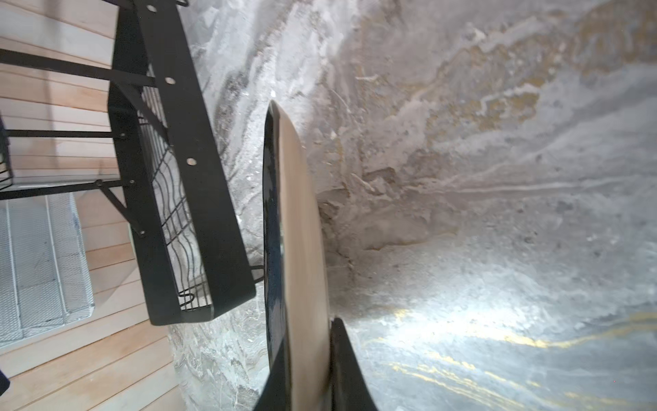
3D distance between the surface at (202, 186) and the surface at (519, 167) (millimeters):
258
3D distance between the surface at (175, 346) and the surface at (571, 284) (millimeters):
764
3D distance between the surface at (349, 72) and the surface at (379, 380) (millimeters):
227
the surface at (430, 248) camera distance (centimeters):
14.7
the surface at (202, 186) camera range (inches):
9.7
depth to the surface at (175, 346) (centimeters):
60.5
